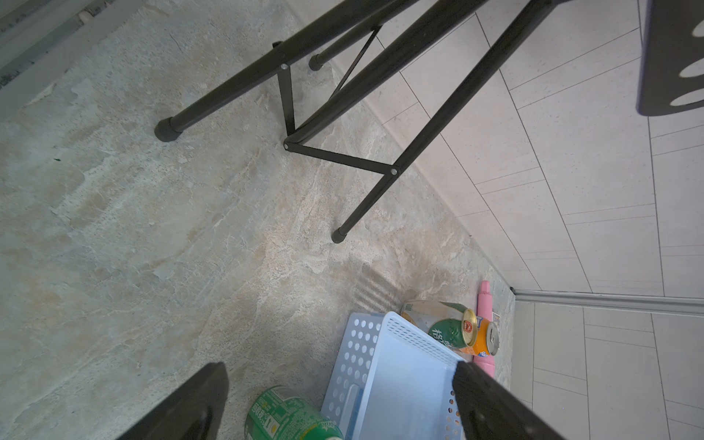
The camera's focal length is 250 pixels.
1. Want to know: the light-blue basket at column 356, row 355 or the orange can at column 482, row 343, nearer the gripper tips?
The light-blue basket
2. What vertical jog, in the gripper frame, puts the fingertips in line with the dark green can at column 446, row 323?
Down by 20.5 cm
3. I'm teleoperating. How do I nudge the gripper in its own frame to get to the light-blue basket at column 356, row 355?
Right by 1.8 cm / down by 18.1 cm / forward by 14.8 cm
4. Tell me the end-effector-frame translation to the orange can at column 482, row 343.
Right by 24.3 cm / down by 26.4 cm / forward by 23.3 cm
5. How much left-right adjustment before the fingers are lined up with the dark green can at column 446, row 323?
Right by 16.3 cm
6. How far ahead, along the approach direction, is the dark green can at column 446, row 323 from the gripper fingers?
About 21.8 cm
